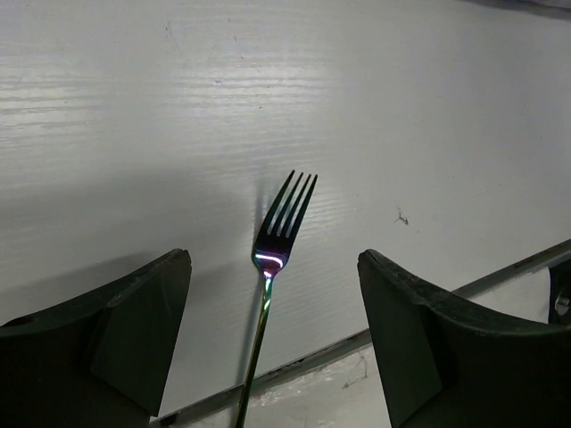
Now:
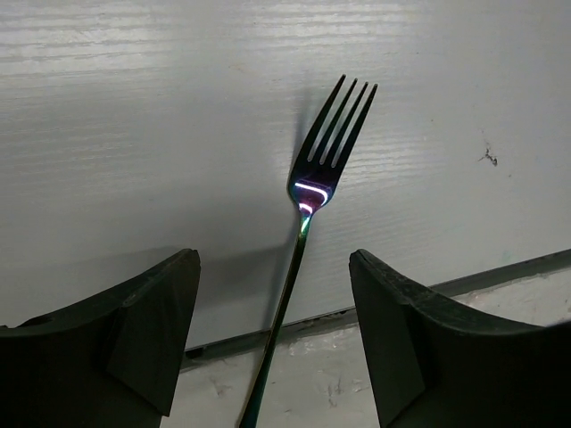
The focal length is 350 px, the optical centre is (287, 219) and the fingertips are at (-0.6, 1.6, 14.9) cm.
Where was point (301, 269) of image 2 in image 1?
[267, 323]
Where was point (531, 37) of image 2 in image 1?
[417, 132]
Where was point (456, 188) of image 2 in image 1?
[381, 244]
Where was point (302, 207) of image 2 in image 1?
[264, 272]
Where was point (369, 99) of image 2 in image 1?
[312, 185]
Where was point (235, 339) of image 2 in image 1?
[210, 398]
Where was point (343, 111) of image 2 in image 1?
[293, 195]
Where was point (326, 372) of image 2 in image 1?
[294, 417]
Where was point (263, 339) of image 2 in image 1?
[236, 394]
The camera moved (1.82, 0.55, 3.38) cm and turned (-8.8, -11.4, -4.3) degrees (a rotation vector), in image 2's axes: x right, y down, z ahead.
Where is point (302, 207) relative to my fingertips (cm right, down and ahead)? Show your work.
Same point in image 1: (264, 272)
Lens distortion: small
With the camera's turn undone = (264, 272) rotated by (8.8, 11.4, 4.3) degrees = (332, 219)
Shift in x = 332 - 302 = 30 px
Pixels from centre = 332 - 287 = 45 px
Depth = (focal length * move right - pixels from centre * move ahead) / shift = (350 * 1.82 - 45 * 3.38) / 30 = (637 - 152.1) / 30 = 484.9 / 30 = 16.2 cm
Right of the camera = (x - centre x) * depth / focal length = (302 - 287) * 16.2 / 350 = 0.7 cm
Down from the camera = (y - centre y) * depth / focal length = (207 - 219) * 16.2 / 350 = -0.6 cm
From the fingertips = (right, down, depth) - fingertips = (0.7, -0.6, 16.2) - (-0.6, 1.6, 14.9) = (1.3, -2.2, 1.3) cm
If I closed now, would that point be between the fingertips? no
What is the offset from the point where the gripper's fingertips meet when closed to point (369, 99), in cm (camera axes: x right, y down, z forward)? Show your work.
Same point in image 1: (312, 185)
Lens distortion: small
With the camera's turn undone = (312, 185) rotated by (8.8, 11.4, 4.3) degrees = (391, 132)
Shift in y = 132 - 99 = 33 px
Pixels from centre = 132 - 219 = -87 px
Depth = (focal length * move down - pixels from centre * move ahead) / shift = (350 * 0.55 - (-87) * 3.38) / 33 = (192.5 - (-294.06)) / 33 = 486.56 / 33 = 14.7 cm
Right of the camera = (x - centre x) * depth / focal length = (369 - 287) * 14.7 / 350 = 3.4 cm
Down from the camera = (y - centre y) * depth / focal length = (99 - 219) * 14.7 / 350 = -5.0 cm
From the fingertips = (right, down, depth) - fingertips = (3.4, -5.0, 14.7) - (-0.6, 1.6, 14.9) = (4.0, -6.6, -0.2) cm
If I closed now, would that point be between the fingertips? no
